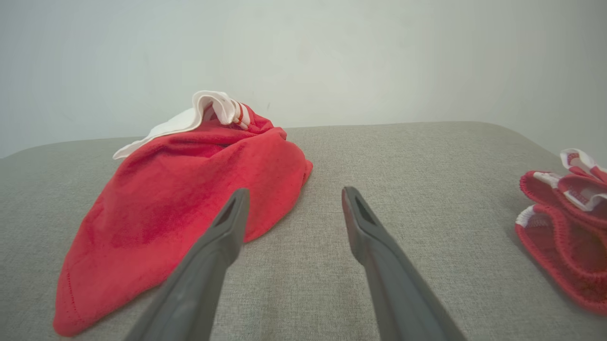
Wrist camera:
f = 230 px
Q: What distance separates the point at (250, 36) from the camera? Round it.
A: I'd estimate 50 cm.
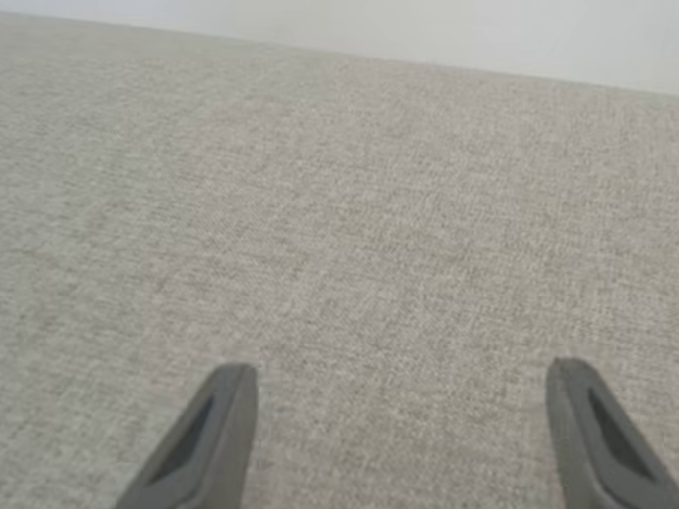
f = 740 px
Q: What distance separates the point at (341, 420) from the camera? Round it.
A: I'd estimate 12 cm.
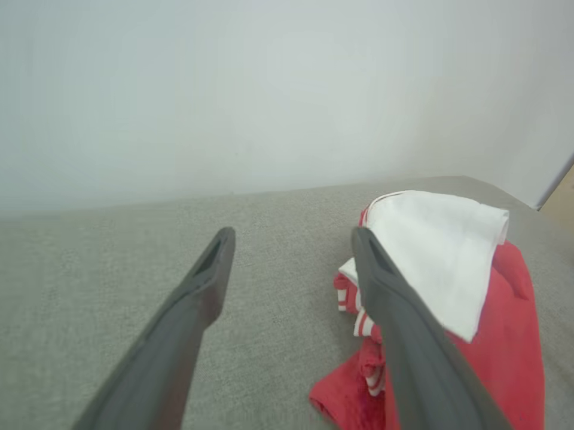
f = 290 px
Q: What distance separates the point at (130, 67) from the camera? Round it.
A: I'd estimate 37 cm.
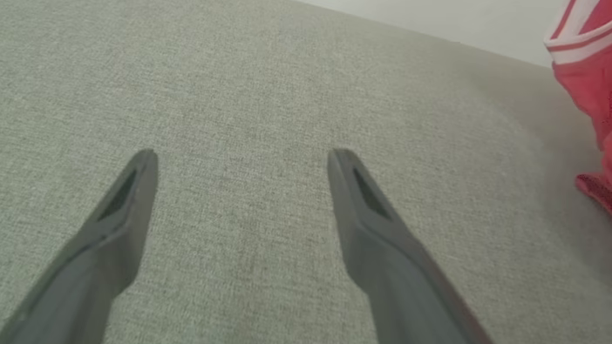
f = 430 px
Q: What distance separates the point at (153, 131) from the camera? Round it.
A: I'd estimate 21 cm.
